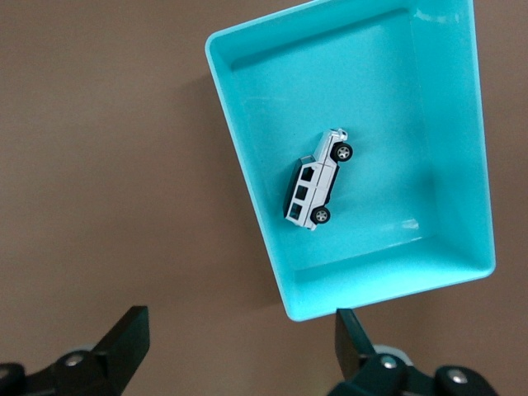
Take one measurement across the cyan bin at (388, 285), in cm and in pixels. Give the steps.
Real span ≈ 24.5 cm
Opposite edges: (243, 176), (482, 119)
Span in the image = √((482 - 243)² + (176 - 119)²) = 246 px
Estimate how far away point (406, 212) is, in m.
0.440
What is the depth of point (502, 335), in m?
0.493
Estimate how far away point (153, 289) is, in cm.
46.9
